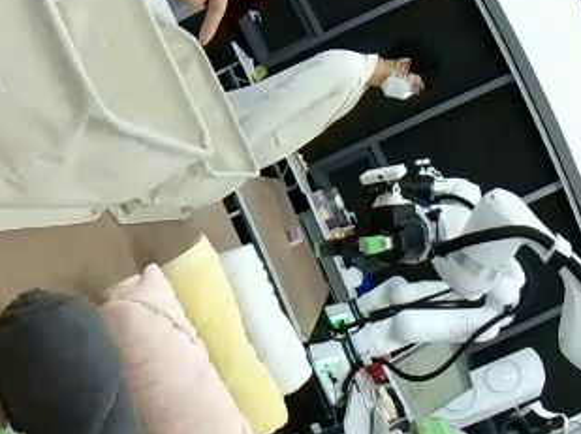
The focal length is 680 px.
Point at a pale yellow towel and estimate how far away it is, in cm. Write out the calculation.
Location: (198, 279)
Edges: (185, 253), (277, 427)
Apparent span = √((277 − 185)² + (427 − 253)²) = 197 px
Physical span ≈ 20.5 cm
Distance = focal length × physical span ÷ apparent span = 680 × 20.5 ÷ 197 = 70.8 cm
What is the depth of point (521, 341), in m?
4.227
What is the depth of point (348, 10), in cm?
403.3
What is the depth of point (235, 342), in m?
0.694
